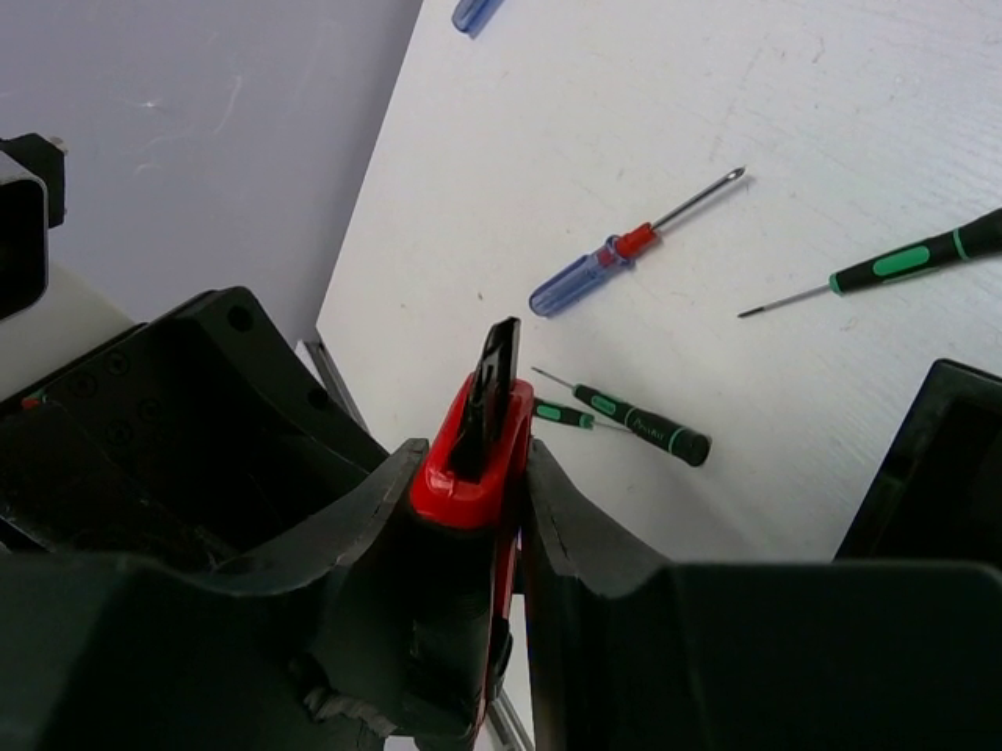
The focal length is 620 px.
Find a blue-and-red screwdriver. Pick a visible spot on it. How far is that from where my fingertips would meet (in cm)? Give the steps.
Where the fingertips would meet: at (475, 453), depth ≈ 14.9 cm
Blue-and-red screwdriver: at (589, 273), depth ≈ 37.6 cm
Ahead = object depth - fingertip depth = 37.6 - 14.9 = 22.7 cm
Right of the fingertips ≈ 6.0 cm
Down from the fingertips ≈ -8.5 cm
Total distance = √(ahead² + right² + down²) = √(22.7² + 6.0² + (-8.5)²) = 25.0 cm
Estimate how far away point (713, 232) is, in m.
0.327
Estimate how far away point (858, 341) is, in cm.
27.0
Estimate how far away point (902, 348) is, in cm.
25.7
